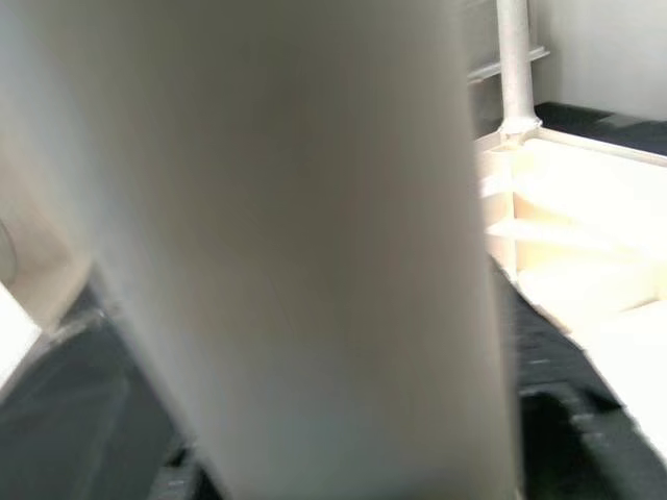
**depth from camera for the spot at pixel column 359, row 181
Options: 0.097 m | 0.047 m**
0.047 m

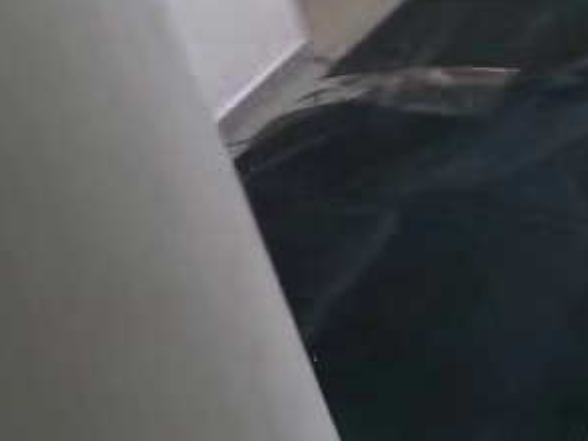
**depth from camera for the spot at pixel column 56, row 324
Options: 0.062 m | 0.039 m**
0.062 m

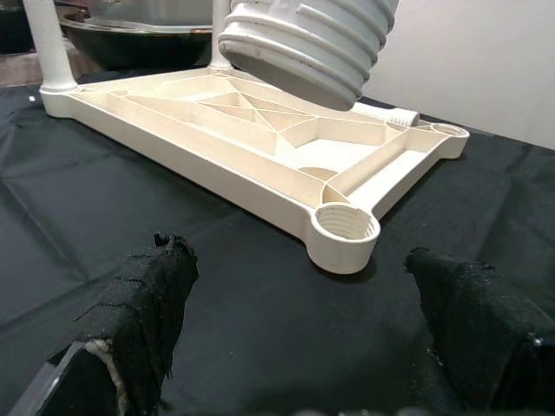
**depth from camera for the spot at pixel column 112, row 178
Options: 0.363 m | 0.213 m | 0.617 m | 1.051 m**
0.363 m

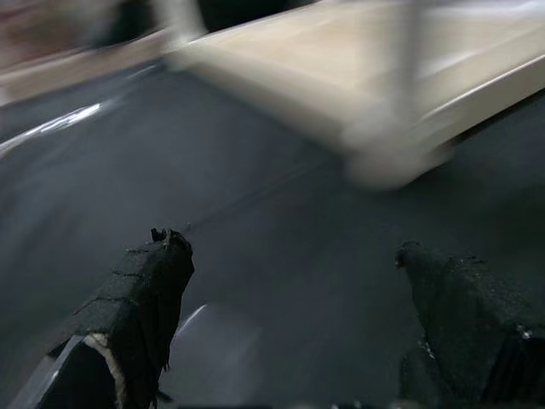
**depth from camera for the spot at pixel column 435, row 380
Options: 0.172 m | 0.088 m**
0.088 m

